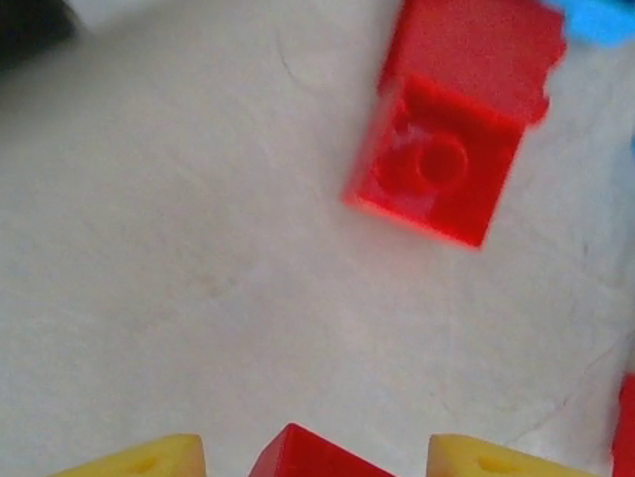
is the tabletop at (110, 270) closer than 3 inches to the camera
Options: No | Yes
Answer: No
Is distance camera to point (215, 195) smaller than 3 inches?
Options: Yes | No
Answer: No
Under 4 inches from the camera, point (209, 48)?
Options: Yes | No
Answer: No
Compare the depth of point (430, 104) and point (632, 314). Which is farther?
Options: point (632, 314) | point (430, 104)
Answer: point (632, 314)
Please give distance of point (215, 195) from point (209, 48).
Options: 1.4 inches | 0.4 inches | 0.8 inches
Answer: 1.4 inches
